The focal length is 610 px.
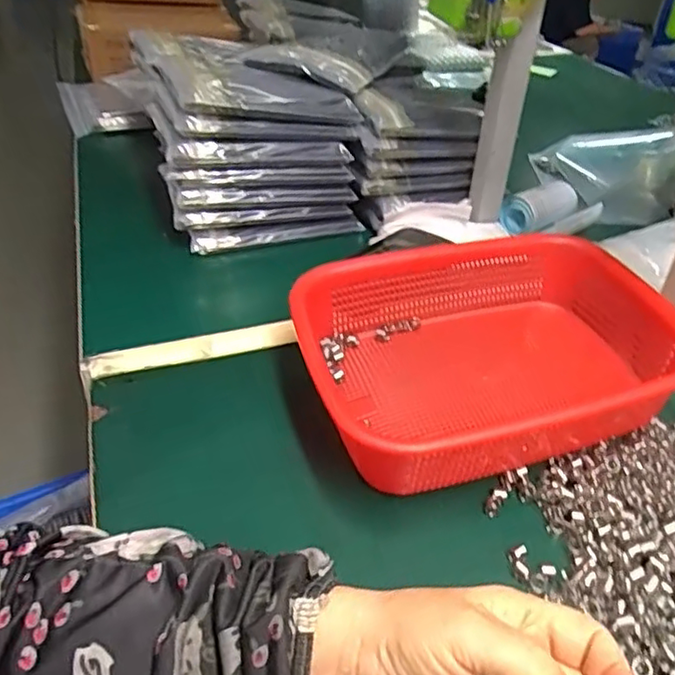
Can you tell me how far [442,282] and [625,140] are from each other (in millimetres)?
434

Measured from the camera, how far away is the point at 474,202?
0.712 m

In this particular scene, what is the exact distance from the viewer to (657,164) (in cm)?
78.3

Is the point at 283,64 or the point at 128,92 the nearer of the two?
the point at 283,64

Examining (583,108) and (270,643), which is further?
(583,108)

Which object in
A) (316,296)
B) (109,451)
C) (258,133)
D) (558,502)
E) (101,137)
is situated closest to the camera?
(558,502)

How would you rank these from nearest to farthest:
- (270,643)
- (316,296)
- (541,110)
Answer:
(270,643)
(316,296)
(541,110)

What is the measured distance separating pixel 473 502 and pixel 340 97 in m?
0.460

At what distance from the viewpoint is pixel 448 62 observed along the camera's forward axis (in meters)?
1.435

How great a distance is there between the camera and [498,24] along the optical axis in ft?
1.717

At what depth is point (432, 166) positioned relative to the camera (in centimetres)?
69.6

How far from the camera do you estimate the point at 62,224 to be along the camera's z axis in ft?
5.983

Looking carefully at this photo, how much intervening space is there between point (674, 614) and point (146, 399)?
0.382 meters

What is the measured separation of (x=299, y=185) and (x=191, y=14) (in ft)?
2.595

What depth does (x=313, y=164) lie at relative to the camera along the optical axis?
66.0cm

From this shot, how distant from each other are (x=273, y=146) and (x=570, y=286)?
1.103 feet

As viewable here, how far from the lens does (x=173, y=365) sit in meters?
0.519

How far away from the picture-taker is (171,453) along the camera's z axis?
1.487 feet

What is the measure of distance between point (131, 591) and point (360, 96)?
1.825 ft

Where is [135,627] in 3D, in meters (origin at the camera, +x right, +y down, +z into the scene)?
(-0.084, 0.122, 0.282)

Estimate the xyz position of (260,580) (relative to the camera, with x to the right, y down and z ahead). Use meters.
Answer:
(-0.032, 0.105, 0.281)

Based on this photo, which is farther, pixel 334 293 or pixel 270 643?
pixel 334 293

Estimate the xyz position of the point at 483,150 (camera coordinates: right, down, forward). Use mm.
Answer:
(171, -220, 681)
